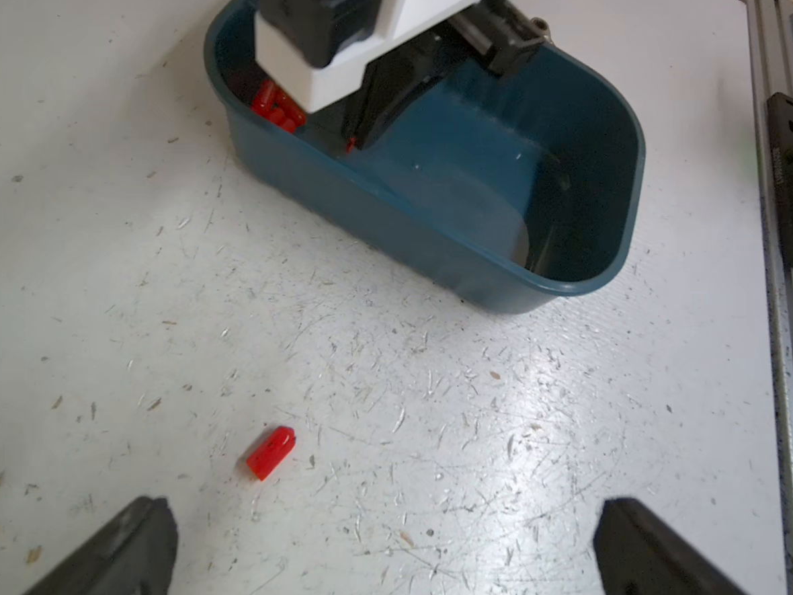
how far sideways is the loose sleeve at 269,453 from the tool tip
Just about 5.4 centimeters left.
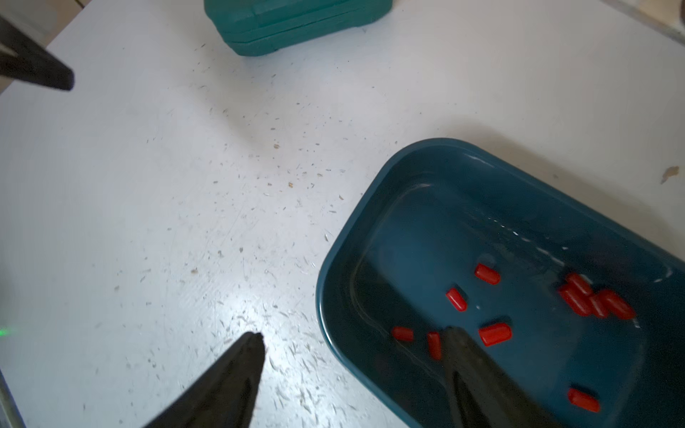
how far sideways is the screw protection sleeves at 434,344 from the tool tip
Just about 7.4 centimeters right.
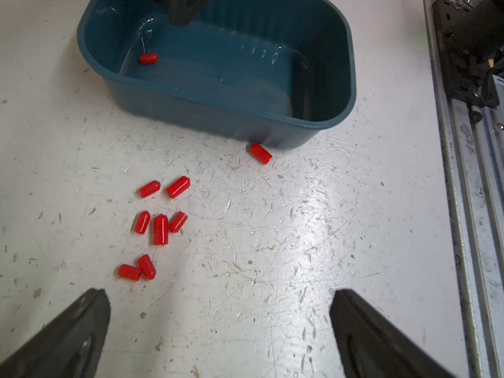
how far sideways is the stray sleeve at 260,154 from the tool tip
Just about 4.0 centimeters right.
